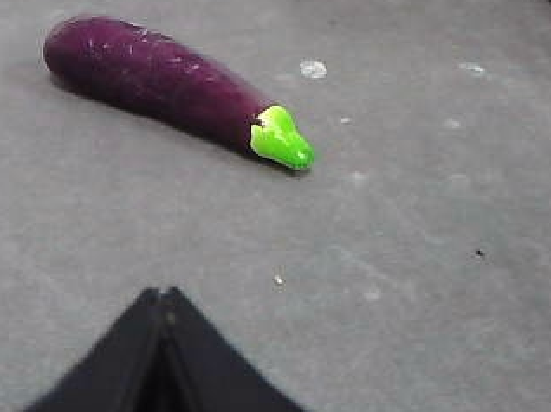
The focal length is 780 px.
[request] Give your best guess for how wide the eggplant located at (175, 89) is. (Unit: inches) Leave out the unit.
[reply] 1.5
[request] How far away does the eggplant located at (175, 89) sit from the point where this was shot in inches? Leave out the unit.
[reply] 15.2
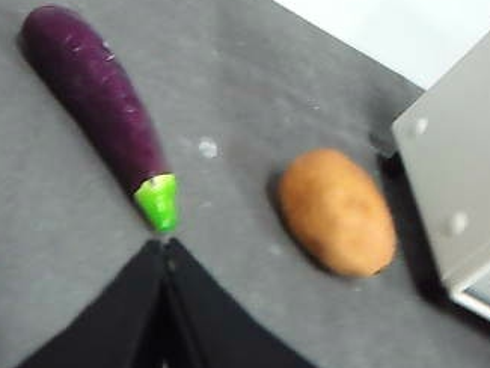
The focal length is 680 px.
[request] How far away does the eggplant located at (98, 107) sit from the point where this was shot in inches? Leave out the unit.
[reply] 16.0
